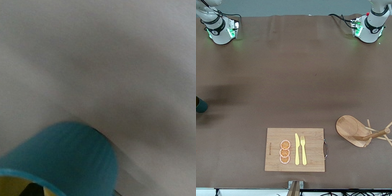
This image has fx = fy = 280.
The distance separating the cup at (64, 161) and the surface at (119, 193) is roughly 84 millimetres.
The distance separating the surface at (161, 135) and the surface at (122, 24) is roughly 88 millimetres.
The distance separating the surface at (33, 159) and the surface at (19, 108) is roughly 84 millimetres.
The distance separating the surface at (94, 8) and the surface at (86, 124) is roughly 89 millimetres.
